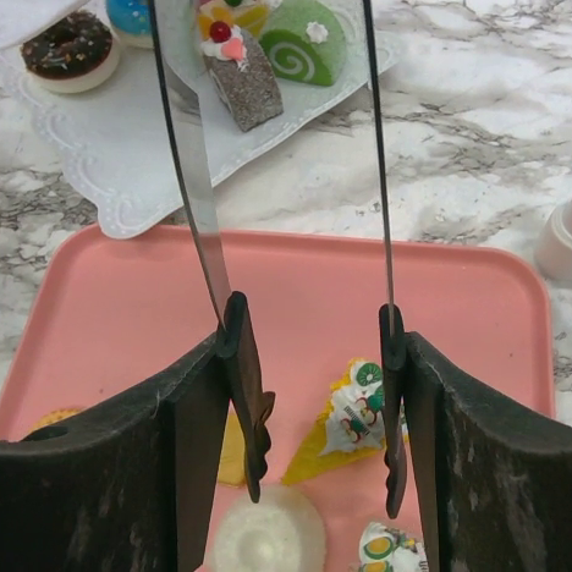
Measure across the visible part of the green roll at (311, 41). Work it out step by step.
Physical size ≈ 6.0 cm
Endpoints: (262, 31), (346, 48)
Size in the image = √((346 - 262)² + (48 - 31)²) = 86 px
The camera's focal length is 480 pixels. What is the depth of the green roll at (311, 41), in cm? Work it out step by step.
Distance from the camera = focal length · physical size / size in the image = 480 · 6.0 / 86 = 33.5 cm
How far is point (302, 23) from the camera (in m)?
0.320
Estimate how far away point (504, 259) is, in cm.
28.6
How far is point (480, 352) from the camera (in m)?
0.273
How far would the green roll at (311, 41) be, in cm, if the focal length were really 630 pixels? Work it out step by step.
Distance from the camera = focal length · physical size / size in the image = 630 · 6.0 / 86 = 44.0 cm
